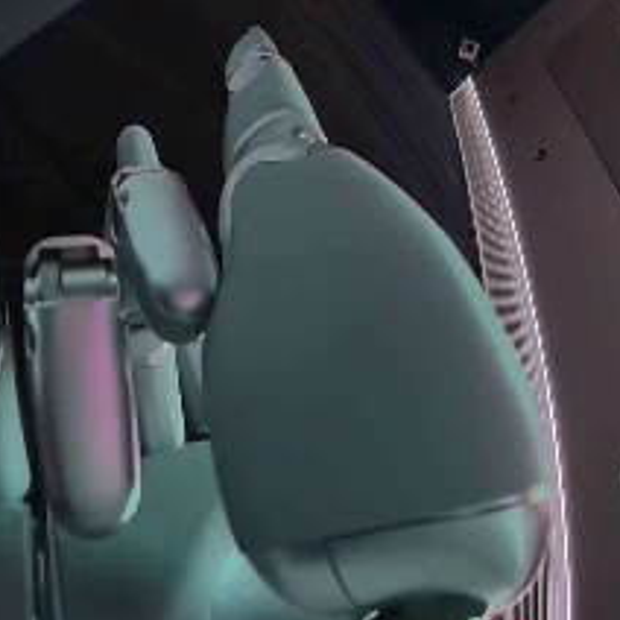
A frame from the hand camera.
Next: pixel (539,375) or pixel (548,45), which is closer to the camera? Pixel (539,375)
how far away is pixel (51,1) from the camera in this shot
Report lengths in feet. 0.9 ft
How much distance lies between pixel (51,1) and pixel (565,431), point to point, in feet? 5.6 ft
